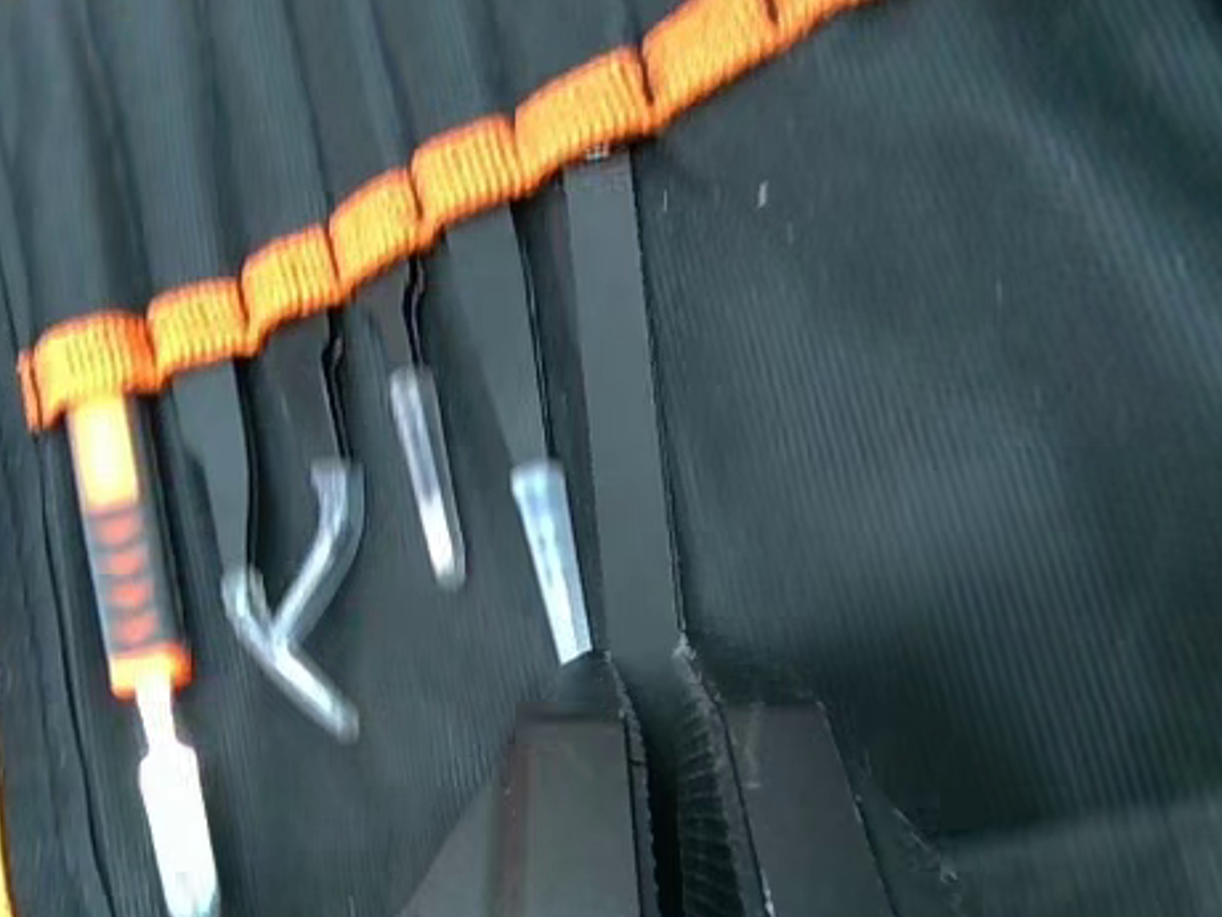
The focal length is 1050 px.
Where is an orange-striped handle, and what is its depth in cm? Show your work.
Location: (112, 455)
Opposite edges: (102, 401), (151, 676)
Span in pixels = √((151 − 102)² + (676 − 401)²) = 279 px
Actual span ≈ 3.6 cm
Distance from the camera = focal length × actual span ÷ span in pixels = 1050 × 3.6 ÷ 279 = 13.5 cm
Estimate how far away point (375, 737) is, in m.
0.120
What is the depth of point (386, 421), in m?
0.125
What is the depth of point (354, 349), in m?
0.128
